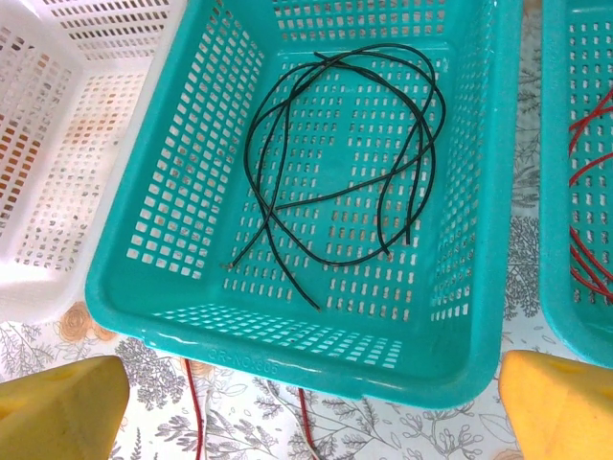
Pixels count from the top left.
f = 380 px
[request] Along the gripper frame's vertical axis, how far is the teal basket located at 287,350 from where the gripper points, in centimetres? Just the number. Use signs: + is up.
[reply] -7.9
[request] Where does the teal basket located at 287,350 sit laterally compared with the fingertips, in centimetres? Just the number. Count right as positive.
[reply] -1.3
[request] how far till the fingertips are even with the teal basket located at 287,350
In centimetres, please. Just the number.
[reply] 9.3
